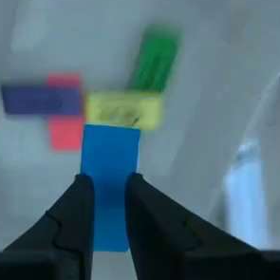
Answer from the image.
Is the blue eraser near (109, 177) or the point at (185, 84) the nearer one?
The blue eraser near (109, 177).
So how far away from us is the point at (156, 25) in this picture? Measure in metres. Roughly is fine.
0.19m.
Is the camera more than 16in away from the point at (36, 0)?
Nope.
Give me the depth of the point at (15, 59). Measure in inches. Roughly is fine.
7in.
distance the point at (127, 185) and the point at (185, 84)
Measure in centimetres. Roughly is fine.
13cm.
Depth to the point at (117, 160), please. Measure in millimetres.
100mm.
